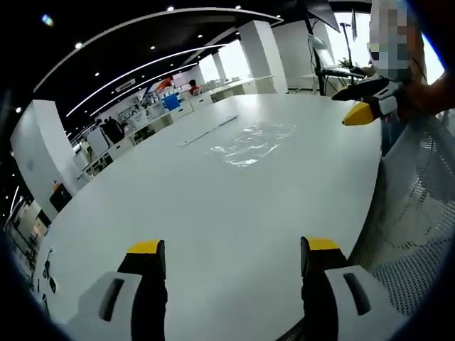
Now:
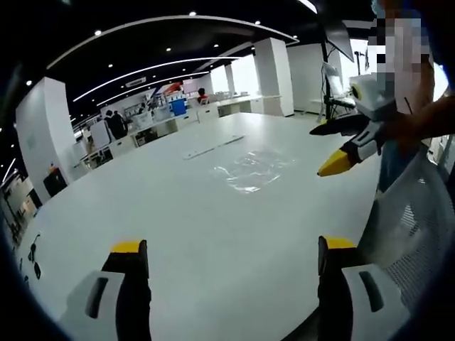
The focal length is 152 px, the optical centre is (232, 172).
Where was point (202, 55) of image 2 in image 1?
[187, 47]
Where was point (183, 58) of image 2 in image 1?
[169, 54]
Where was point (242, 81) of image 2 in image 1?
[232, 67]
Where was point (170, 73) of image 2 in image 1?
[158, 70]
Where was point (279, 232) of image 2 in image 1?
[284, 202]
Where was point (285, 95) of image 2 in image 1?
[277, 74]
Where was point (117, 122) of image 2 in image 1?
[113, 127]
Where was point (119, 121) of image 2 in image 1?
[115, 126]
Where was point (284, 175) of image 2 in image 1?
[283, 145]
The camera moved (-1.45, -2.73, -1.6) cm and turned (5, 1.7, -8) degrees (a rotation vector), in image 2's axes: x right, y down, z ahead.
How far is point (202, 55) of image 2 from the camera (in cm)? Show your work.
In image 1: (187, 47)
Lens distortion: too large to triangulate
Depth by eye ≈ 432.7 cm
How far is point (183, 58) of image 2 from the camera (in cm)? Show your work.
In image 1: (169, 54)
Lens distortion: too large to triangulate
Depth by eye ≈ 406.0 cm
